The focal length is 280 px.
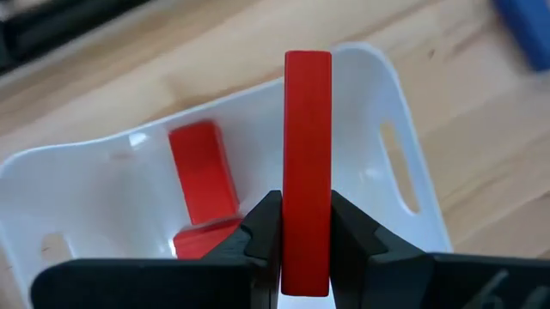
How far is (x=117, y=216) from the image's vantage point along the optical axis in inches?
8.04

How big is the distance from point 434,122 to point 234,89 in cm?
15.9

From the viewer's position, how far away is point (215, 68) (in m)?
0.21

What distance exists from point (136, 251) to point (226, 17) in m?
0.19

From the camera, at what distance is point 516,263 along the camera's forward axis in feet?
0.12

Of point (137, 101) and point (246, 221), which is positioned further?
point (137, 101)

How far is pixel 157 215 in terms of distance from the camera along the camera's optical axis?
20.6 cm

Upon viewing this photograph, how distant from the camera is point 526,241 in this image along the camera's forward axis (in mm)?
228

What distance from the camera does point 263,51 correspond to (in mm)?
209

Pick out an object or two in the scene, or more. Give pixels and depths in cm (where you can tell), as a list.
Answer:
- red block (307,163): 8.3 cm
- white bin (404,163)

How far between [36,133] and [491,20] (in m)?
0.36

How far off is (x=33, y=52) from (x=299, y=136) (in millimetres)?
216

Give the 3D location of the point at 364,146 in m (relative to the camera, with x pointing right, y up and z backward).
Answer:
(0.068, 0.008, -0.216)

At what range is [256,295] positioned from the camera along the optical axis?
3.6 centimetres

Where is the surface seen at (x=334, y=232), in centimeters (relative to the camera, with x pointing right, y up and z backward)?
(1.7, -2.2, -8.1)

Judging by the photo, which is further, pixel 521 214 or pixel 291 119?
pixel 521 214

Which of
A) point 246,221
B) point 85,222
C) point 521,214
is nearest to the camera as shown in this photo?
point 246,221

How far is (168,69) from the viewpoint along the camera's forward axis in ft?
0.67
